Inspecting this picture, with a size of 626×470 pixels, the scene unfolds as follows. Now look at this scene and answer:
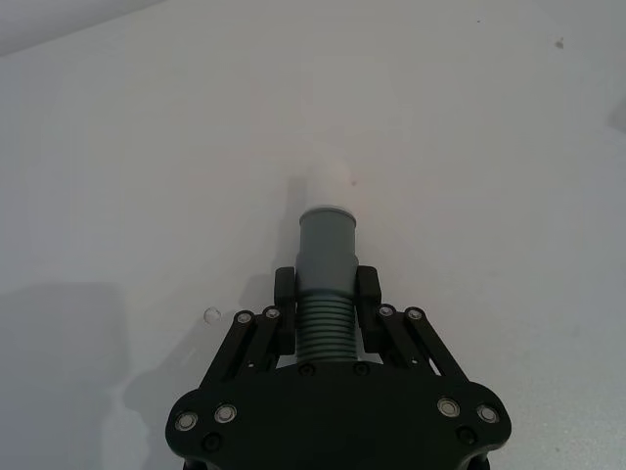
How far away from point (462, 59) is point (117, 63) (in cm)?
22.6

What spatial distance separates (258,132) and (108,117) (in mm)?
95

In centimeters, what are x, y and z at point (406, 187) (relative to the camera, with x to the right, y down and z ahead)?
(5.0, -2.6, 20.6)

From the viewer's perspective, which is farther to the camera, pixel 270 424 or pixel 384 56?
pixel 384 56

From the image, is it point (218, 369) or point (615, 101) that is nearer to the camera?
point (218, 369)

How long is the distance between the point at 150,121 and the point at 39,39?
0.13 m

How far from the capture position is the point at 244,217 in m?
0.20

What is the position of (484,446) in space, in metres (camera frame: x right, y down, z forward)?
(0.042, 0.051, 0.092)

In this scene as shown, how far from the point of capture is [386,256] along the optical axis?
190mm

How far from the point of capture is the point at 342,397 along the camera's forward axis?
0.10 meters

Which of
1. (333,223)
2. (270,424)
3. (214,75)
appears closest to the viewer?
(270,424)

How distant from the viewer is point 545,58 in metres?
0.24

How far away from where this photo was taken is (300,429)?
0.314ft

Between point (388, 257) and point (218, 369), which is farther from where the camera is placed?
point (388, 257)

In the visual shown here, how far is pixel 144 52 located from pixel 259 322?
0.21 meters

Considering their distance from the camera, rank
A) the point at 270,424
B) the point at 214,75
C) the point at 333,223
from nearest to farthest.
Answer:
1. the point at 270,424
2. the point at 333,223
3. the point at 214,75

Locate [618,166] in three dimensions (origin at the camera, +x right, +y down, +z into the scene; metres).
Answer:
(0.167, -0.038, 0.208)

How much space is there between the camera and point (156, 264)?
0.642ft

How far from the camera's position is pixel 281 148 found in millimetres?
221

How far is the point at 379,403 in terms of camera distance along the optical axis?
10.3 cm

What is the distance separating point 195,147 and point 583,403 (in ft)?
0.75

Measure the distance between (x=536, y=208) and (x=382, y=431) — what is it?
156 mm

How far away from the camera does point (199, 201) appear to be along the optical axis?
209mm
